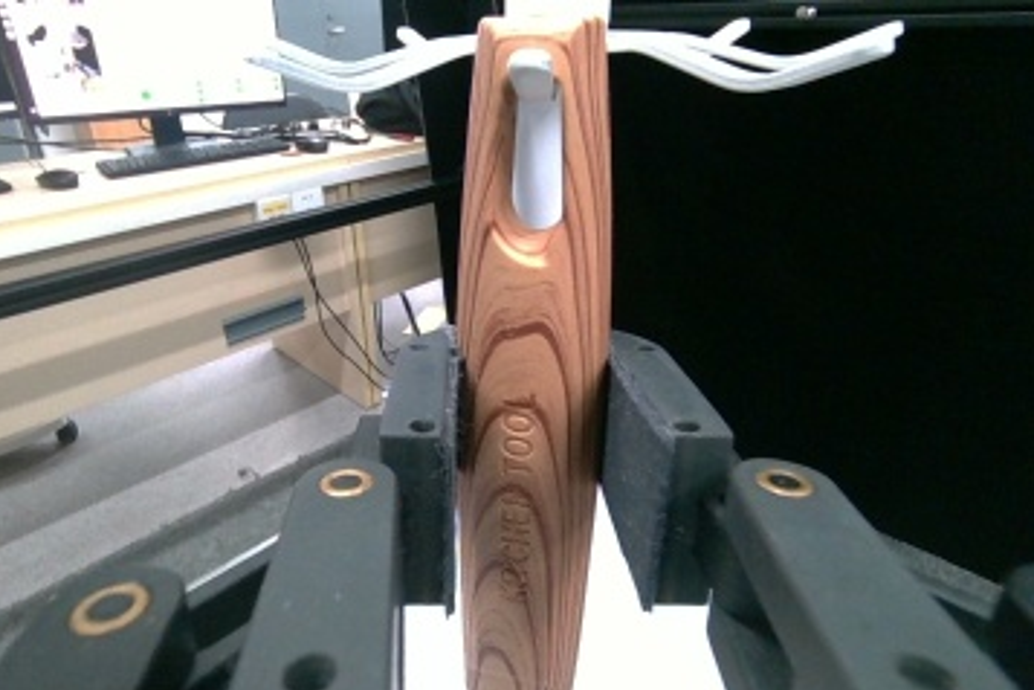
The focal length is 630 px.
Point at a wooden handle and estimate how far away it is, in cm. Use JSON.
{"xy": [534, 273], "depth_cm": 9.1}
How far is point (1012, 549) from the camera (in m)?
0.92
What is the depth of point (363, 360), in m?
1.75
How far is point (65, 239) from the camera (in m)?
1.15
